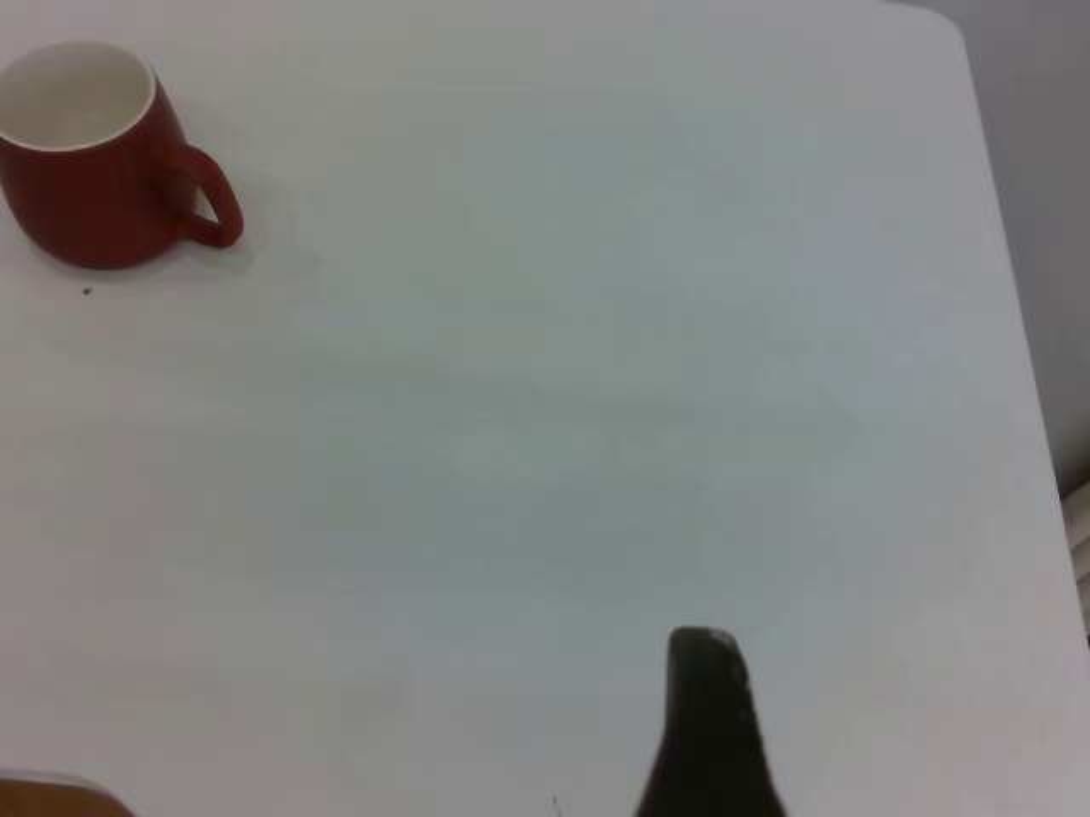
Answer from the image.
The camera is 44.9 centimetres above the work surface.
